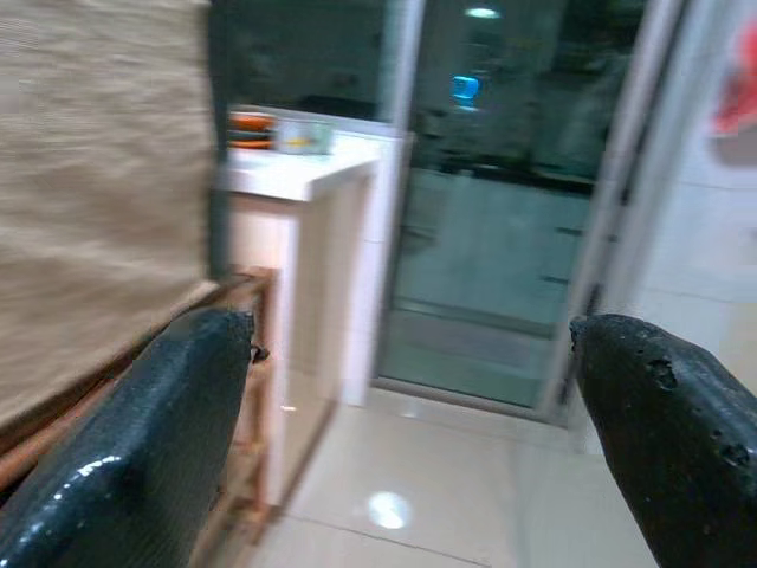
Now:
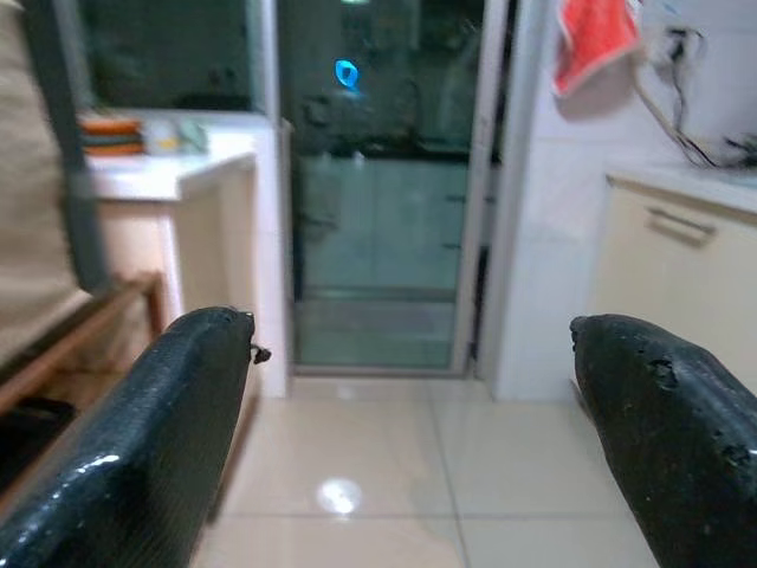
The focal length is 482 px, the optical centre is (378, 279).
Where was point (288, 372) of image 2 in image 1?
[368, 381]
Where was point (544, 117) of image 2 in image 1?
[692, 159]
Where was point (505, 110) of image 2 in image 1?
[643, 146]
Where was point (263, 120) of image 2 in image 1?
[388, 128]
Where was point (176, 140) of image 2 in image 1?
[305, 140]
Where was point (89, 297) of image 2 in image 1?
[214, 287]
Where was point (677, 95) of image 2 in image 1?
out of view
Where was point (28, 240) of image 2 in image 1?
[176, 228]
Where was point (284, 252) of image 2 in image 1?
[384, 262]
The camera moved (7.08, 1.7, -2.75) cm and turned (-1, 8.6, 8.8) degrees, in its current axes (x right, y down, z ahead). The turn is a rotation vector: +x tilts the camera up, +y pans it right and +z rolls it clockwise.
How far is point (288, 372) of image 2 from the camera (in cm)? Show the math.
In image 1: (368, 381)
Lens distortion: small
Corrected for the turn = (368, 381) rotated by (1, -8.6, -8.8) degrees = (311, 379)
Disparity in x = 311 - 288 = 23 px
Pixels from centre = 311 - 378 = -67 px
Depth = (focal length * move right - pixels from centre * move ahead) / disparity = (482 * 7.08 - (-67) * (-2.75)) / 23 = (3412.56 - 184.25) / 23 = 3228.31 / 23 = 140.4 cm
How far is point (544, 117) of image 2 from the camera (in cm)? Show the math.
In image 1: (692, 159)
Lens distortion: small
Corrected for the turn = (692, 159) rotated by (1, -8.6, -8.8) degrees = (579, 122)
Disparity in x = 579 - 544 = 35 px
Pixels from centre = 579 - 378 = 201 px
Depth = (focal length * move right - pixels from centre * move ahead) / disparity = (482 * 7.08 - 201 * (-2.75)) / 35 = (3412.56 - (-552.75)) / 35 = 3965.31 / 35 = 113.3 cm
